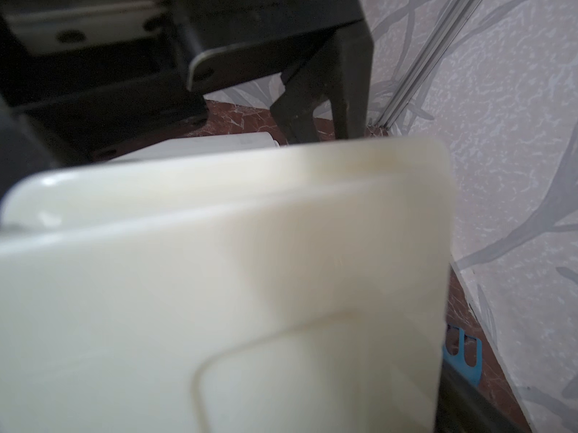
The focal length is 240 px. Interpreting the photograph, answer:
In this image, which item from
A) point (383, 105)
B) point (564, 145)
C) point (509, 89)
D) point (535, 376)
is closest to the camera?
point (564, 145)

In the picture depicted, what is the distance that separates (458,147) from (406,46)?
0.766ft

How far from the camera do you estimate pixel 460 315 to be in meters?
0.395

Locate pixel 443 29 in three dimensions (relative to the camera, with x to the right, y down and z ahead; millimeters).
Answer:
(314, -353, 478)

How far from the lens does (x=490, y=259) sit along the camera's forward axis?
42.1 centimetres

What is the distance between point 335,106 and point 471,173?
48.7cm

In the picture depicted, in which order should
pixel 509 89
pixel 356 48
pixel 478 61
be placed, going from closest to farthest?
pixel 356 48
pixel 509 89
pixel 478 61

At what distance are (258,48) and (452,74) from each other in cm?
58.9

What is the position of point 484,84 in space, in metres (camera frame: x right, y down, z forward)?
(0.362, -0.228, 0.432)

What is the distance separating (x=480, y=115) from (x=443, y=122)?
0.251 ft

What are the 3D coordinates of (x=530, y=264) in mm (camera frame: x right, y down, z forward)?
(386, 72, 368)

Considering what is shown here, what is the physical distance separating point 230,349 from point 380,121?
714 millimetres

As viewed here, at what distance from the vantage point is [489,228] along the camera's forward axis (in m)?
0.424

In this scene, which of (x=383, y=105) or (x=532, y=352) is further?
(x=383, y=105)

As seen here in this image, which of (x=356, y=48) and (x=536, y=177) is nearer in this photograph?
(x=356, y=48)

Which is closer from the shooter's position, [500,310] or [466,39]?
[500,310]

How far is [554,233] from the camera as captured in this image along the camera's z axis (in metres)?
0.341

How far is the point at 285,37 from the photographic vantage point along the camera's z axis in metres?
0.076

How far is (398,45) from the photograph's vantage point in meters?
0.513

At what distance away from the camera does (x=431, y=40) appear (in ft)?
1.649

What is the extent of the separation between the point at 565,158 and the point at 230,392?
20.11 inches

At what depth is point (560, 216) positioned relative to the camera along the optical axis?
336mm

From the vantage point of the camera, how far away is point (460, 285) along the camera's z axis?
428mm
